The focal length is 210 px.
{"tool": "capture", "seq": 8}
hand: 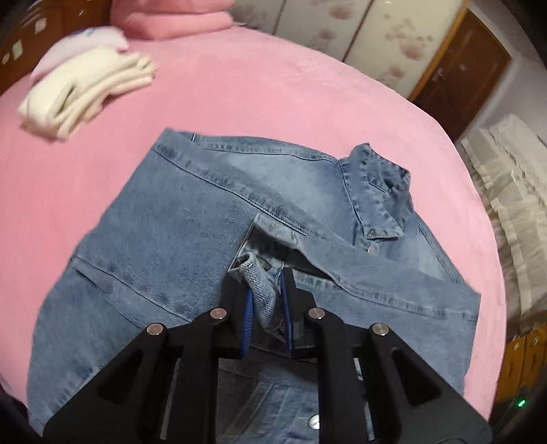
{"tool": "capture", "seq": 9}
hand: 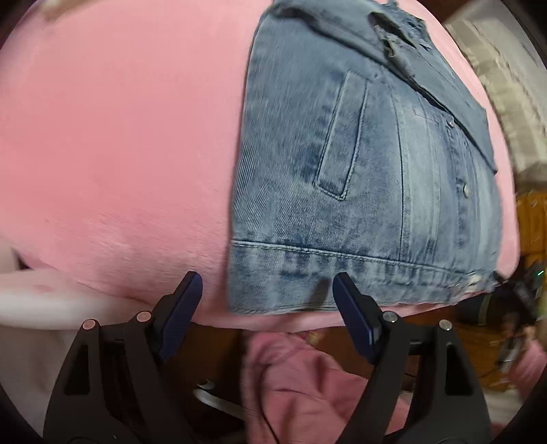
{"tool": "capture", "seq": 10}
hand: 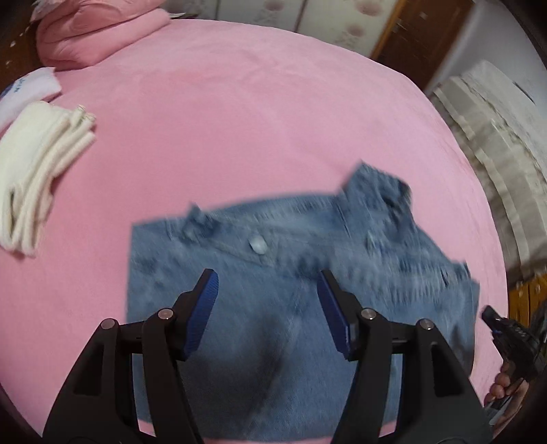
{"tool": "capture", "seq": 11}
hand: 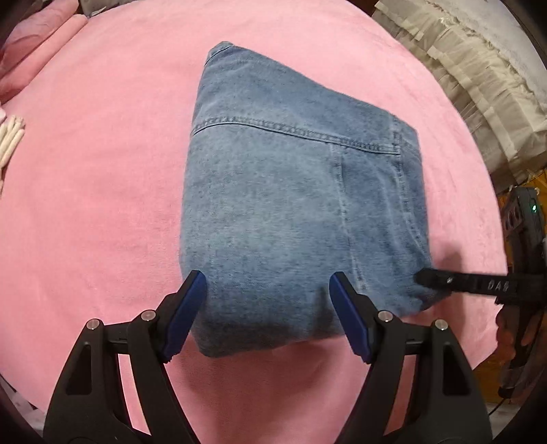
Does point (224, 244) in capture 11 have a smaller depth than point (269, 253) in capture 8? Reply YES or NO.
YES
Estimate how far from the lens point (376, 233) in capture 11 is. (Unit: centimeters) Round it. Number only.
18
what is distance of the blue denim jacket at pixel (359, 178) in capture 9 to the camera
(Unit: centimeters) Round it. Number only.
15
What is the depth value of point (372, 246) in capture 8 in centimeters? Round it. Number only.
22
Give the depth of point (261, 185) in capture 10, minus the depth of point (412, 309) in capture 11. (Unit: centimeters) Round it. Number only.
13
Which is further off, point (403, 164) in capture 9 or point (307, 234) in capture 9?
point (403, 164) in capture 9
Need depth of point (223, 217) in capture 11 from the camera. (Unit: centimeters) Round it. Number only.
14
